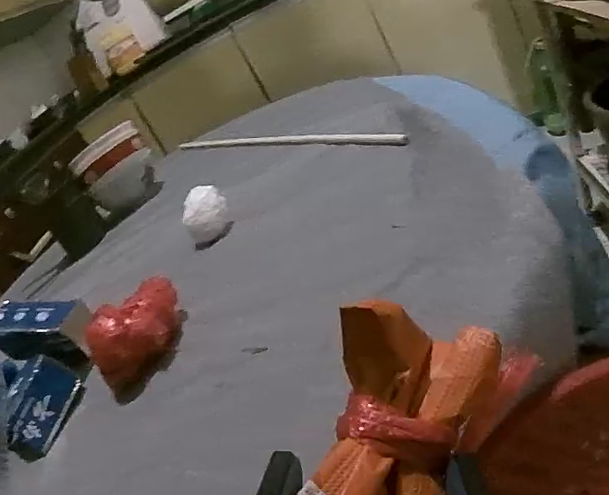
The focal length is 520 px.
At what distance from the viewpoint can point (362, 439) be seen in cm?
10.8

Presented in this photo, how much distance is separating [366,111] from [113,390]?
0.398 metres

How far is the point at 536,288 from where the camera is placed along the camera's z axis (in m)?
0.244

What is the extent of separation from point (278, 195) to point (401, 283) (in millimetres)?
230

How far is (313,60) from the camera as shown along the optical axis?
1603 mm

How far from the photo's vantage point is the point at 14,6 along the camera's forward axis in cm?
158.6

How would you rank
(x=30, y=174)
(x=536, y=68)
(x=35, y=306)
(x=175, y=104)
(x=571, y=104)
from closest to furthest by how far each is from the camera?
1. (x=35, y=306)
2. (x=571, y=104)
3. (x=30, y=174)
4. (x=536, y=68)
5. (x=175, y=104)

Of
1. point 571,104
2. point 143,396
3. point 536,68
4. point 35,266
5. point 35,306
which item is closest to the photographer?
point 143,396

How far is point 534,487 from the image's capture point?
240mm

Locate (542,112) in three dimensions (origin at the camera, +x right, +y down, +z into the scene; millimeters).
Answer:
(785, -485, 1574)

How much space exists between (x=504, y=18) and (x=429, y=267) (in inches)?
58.69

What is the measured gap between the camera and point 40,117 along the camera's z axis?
1861mm

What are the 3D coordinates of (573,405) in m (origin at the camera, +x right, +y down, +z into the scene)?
(0.144, 0.082, 0.238)

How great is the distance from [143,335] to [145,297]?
34mm

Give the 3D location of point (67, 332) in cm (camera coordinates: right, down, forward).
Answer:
(-19.9, 6.3, 39.2)

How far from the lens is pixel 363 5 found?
1.493 metres

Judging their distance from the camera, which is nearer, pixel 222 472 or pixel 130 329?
pixel 222 472

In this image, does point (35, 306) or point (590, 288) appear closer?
point (590, 288)

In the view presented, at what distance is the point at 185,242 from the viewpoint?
51.6 cm

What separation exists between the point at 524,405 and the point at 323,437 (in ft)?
0.350

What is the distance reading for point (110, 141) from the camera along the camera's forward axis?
0.687 meters

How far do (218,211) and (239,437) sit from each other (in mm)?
262

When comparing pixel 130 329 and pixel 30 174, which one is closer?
pixel 130 329
